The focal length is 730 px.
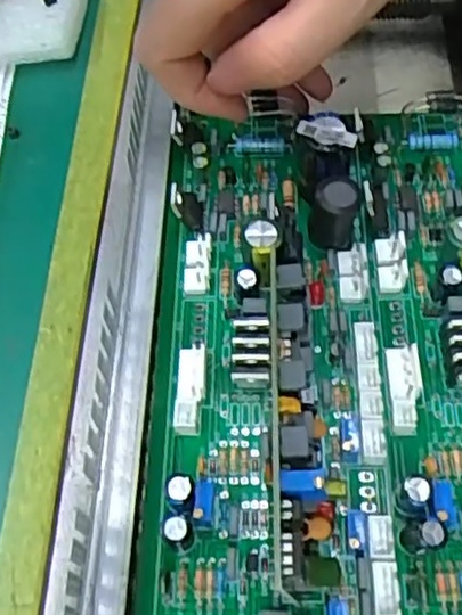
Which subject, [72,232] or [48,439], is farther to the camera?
[72,232]

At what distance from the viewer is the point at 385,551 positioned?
0.19m

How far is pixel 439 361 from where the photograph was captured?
0.709 ft

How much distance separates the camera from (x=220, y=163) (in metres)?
0.25

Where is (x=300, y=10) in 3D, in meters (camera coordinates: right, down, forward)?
(0.019, -0.083, 0.199)

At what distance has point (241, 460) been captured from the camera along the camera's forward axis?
0.20 metres

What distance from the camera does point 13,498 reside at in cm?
18.9

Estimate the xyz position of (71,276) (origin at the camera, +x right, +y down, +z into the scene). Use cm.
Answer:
(-4.7, -1.0, 21.5)

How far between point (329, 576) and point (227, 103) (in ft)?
0.47

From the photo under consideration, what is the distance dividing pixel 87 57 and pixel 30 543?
166 mm

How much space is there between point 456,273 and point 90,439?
11.4cm

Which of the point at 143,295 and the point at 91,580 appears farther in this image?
the point at 143,295

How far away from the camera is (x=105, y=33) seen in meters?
0.26

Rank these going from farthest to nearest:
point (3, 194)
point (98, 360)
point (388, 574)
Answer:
point (3, 194)
point (98, 360)
point (388, 574)

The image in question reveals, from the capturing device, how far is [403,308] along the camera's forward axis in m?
0.23

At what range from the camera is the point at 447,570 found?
189 millimetres

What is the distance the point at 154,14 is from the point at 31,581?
0.15 metres

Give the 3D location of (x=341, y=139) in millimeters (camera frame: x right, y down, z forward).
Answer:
(33, -51, 217)

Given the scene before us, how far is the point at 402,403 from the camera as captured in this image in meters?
0.21

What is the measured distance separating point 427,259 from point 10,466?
5.40 inches

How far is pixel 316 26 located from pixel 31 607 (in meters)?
0.16

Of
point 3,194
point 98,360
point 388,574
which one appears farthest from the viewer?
point 3,194
